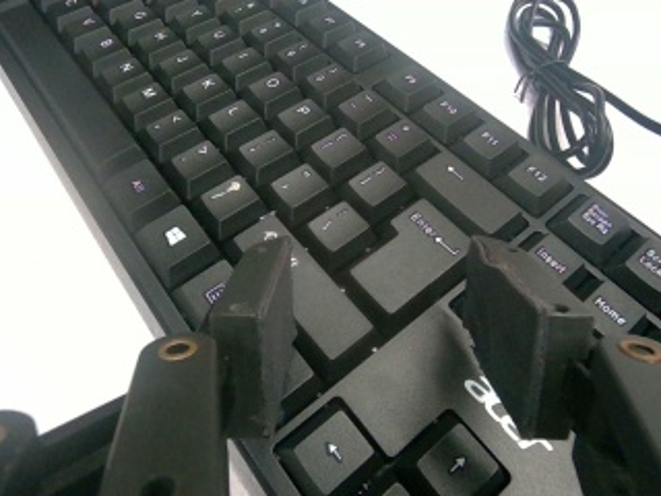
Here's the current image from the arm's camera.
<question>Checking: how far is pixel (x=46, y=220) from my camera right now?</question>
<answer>156 millimeters</answer>
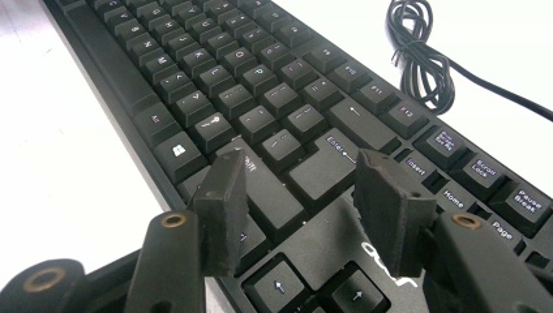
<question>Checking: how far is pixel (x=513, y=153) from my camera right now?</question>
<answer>155 millimeters</answer>
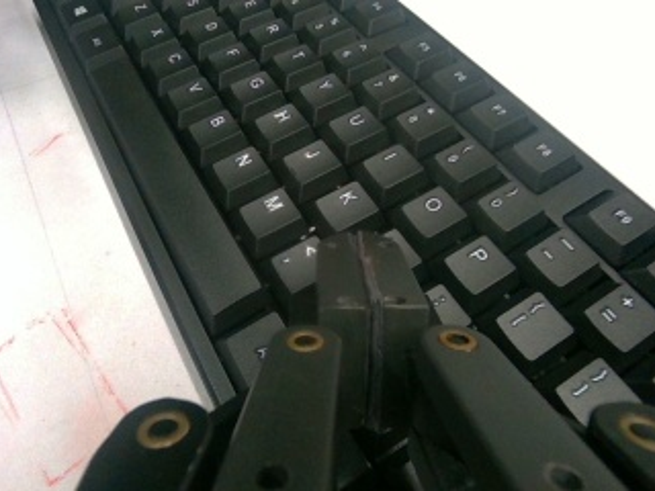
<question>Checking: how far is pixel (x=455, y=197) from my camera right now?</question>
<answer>127 millimeters</answer>
